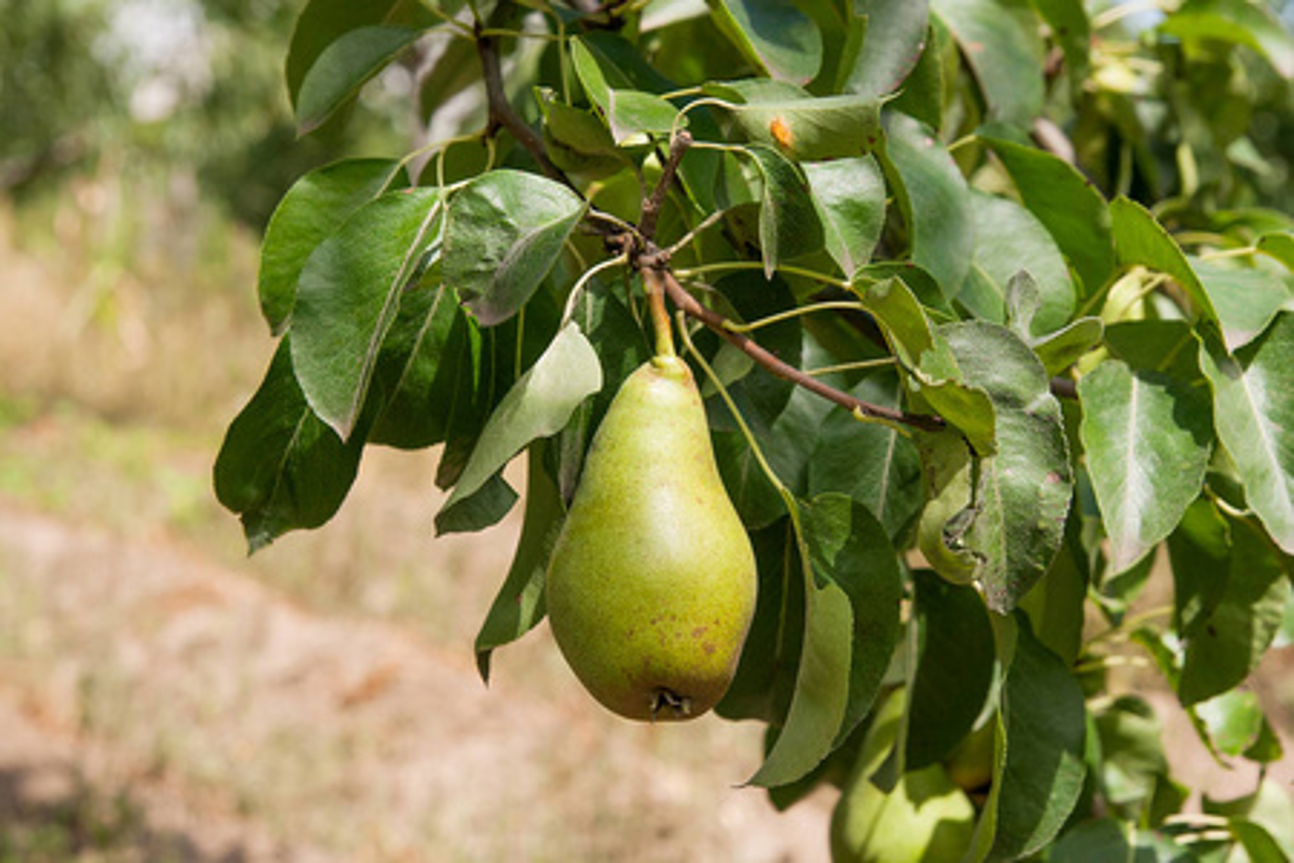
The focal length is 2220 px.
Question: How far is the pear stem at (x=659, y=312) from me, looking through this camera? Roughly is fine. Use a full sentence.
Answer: The distance between the lens and the pear stem at (x=659, y=312) is 60 cm.

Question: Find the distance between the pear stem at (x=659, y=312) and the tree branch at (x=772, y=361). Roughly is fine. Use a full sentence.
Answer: The pear stem at (x=659, y=312) and the tree branch at (x=772, y=361) sit about 3 cm from each other.

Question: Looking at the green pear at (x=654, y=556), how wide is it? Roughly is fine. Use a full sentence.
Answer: The real-world width of the green pear at (x=654, y=556) is close to 5 cm.

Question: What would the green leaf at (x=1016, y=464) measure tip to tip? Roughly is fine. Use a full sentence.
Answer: The span of the green leaf at (x=1016, y=464) along its longest direction is 7 cm.

